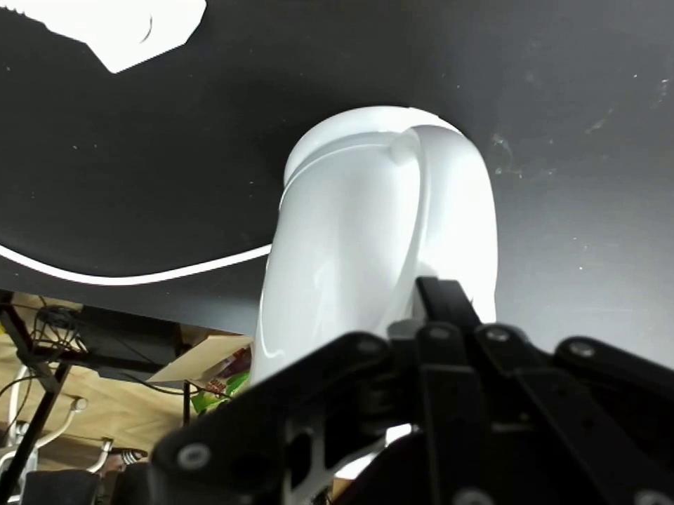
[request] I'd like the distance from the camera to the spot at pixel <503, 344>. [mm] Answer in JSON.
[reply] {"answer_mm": 122}
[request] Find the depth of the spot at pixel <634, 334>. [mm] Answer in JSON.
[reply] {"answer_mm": 464}
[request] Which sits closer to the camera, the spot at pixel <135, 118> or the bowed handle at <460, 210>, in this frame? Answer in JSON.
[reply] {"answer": "bowed handle at <460, 210>"}
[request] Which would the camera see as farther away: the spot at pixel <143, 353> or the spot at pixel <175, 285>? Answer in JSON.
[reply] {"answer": "spot at pixel <143, 353>"}
